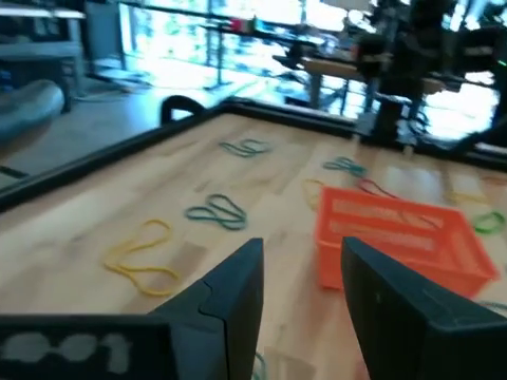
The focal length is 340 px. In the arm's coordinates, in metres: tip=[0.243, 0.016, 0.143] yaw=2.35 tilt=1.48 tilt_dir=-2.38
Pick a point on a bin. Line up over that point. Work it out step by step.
Bin: at (398, 238)
Where the gripper would land: below the picture
Offset right in the picture ≈ 0.148 m
Offset up in the picture ≈ 0.237 m
Picture right, in the arm's axes = (cos(yaw), sin(yaw)) = (cos(2.35), sin(2.35)) = (-0.703, 0.711)
Picture up, in the arm's axes = (-sin(yaw), cos(yaw)) = (-0.711, -0.703)
Move = offset right × picture right + offset up × picture up = 0.148 × (-0.703, 0.711) + 0.237 × (-0.711, -0.703) = (-0.273, -0.061) m
Goal = tip + move = (0.243, 0.016) + (-0.273, -0.061) = (-0.030, -0.045) m
Length of the move = √((-0.273)² + (-0.061)²) = 0.280 m
Already lined up (within 0.02 m)? 0.280 ≥ 0.02, so no
